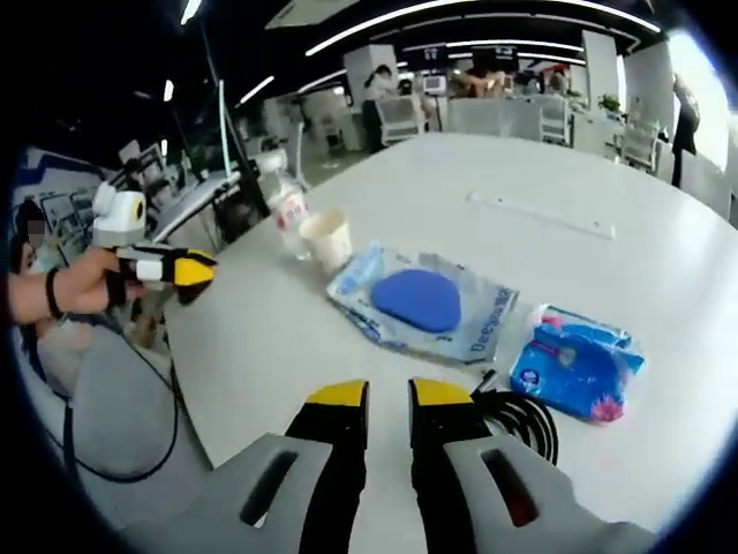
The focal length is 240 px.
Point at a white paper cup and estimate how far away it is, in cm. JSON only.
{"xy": [318, 227], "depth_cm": 33.1}
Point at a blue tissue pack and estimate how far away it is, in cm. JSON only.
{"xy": [578, 364], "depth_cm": 15.7}
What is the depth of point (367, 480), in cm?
14.2
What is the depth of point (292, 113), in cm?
377.5
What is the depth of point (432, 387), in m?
0.10
